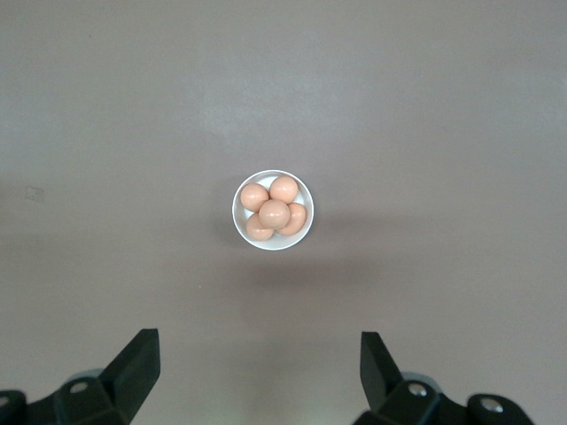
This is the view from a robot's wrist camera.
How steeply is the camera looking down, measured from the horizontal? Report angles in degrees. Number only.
80
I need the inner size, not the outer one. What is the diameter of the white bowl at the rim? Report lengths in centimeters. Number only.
10.9
